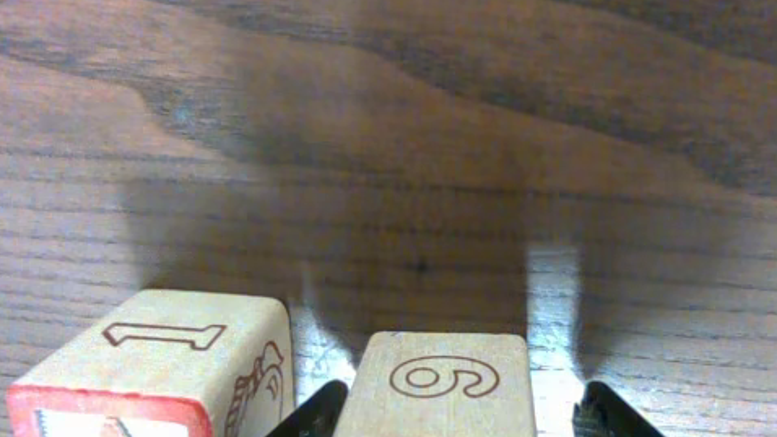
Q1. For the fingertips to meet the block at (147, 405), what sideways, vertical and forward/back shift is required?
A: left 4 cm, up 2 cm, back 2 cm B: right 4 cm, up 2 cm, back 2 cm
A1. A

